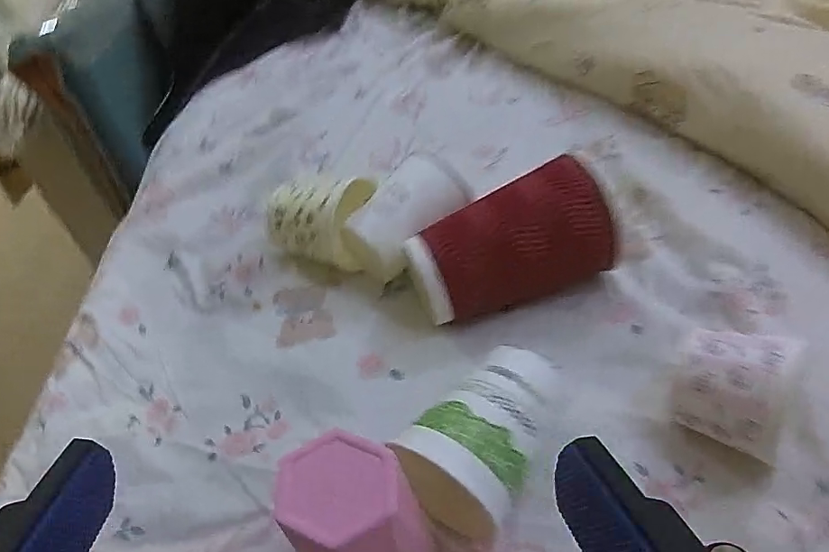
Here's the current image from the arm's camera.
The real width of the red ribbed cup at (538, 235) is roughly 7.3 cm.
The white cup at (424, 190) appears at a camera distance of 37.3 cm.
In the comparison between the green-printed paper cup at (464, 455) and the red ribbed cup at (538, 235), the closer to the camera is the green-printed paper cup.
